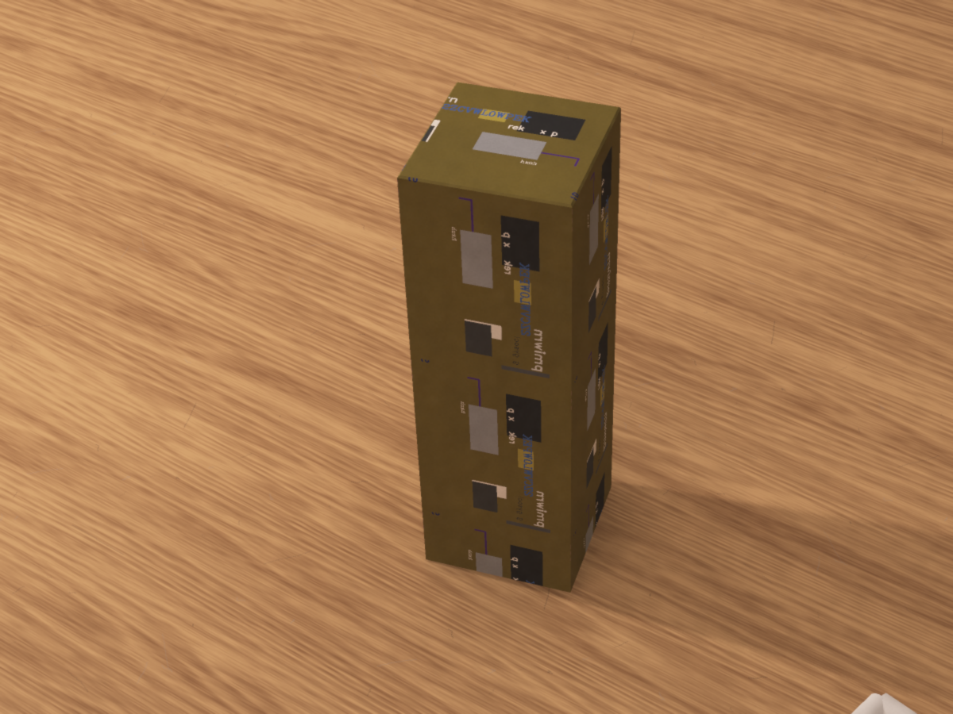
- camera-to-box @ column 513, row 328 distance: 67 centimeters
- depth of the spot at pixel column 585, row 260: 67 centimeters
- the spot at pixel column 487, row 322 depth from viewpoint: 68 centimeters
- the spot at pixel column 625, row 220 distance from viewpoint: 97 centimeters
- depth order the spot at pixel column 491, row 137 vs the spot at pixel column 372, row 464 - farther: The spot at pixel column 372, row 464
- the spot at pixel column 789, row 96 camera distance: 106 centimeters
